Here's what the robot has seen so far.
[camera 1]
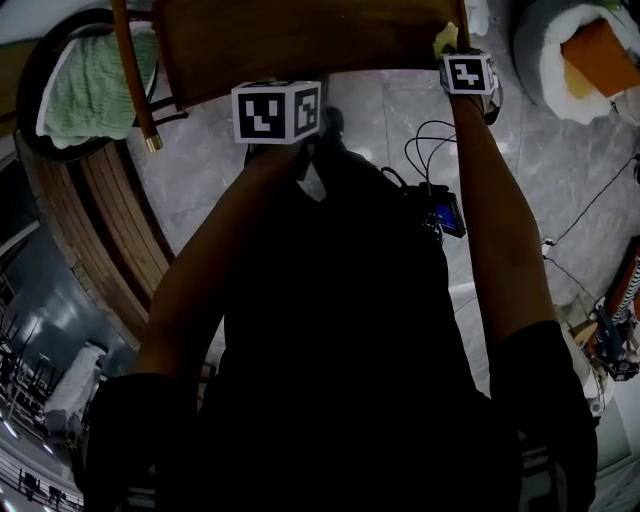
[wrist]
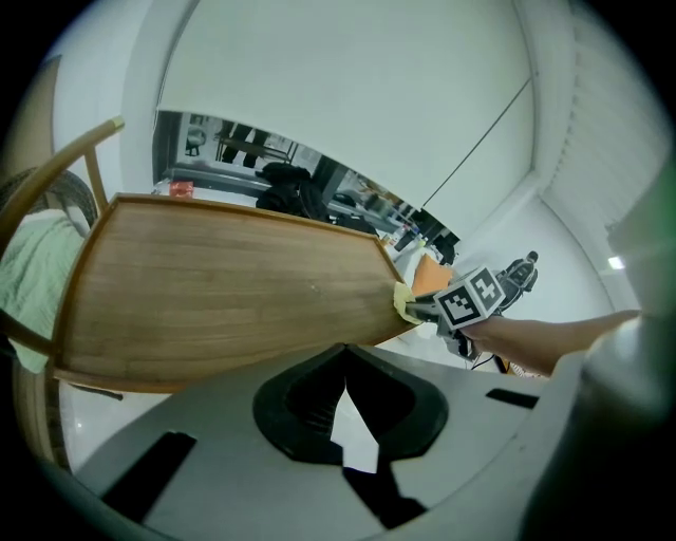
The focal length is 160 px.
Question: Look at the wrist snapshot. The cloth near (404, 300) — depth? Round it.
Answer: about 36 cm

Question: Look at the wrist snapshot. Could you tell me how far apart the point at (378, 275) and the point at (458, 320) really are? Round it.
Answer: about 22 cm

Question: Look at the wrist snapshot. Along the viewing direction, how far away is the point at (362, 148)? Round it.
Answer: about 70 cm

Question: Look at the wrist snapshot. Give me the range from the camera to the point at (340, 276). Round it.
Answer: about 32 cm

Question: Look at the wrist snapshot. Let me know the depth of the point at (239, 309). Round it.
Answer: about 19 cm

